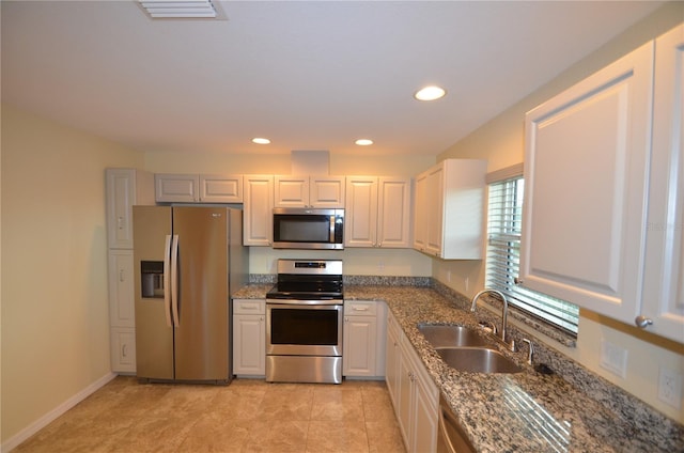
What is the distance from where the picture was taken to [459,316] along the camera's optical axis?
214 centimetres

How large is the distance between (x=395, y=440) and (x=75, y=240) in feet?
10.4

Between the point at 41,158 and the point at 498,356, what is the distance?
142 inches

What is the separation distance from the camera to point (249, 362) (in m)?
2.74

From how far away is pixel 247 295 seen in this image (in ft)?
8.92

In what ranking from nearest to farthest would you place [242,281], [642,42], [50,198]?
1. [642,42]
2. [50,198]
3. [242,281]

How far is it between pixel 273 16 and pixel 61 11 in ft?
2.66

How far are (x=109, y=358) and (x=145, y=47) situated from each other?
3.03 metres

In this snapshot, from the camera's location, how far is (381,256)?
326cm

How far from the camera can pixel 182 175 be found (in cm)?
294

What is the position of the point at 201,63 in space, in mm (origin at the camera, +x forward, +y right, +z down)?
(1345, -711, -824)

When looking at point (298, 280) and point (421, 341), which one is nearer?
point (421, 341)

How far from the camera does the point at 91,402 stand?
2396 millimetres

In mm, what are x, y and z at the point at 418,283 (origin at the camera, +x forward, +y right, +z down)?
(3234, 930, 696)

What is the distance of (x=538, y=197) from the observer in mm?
1018

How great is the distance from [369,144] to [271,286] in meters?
1.91

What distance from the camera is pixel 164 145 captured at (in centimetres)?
288

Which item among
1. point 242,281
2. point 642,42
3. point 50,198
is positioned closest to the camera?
point 642,42

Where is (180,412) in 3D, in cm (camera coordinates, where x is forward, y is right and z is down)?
(229, -140, 161)

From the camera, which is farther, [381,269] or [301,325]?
[381,269]

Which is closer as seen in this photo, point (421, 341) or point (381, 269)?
point (421, 341)

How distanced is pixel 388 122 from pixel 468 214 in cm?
96

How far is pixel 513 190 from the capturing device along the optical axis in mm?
1838
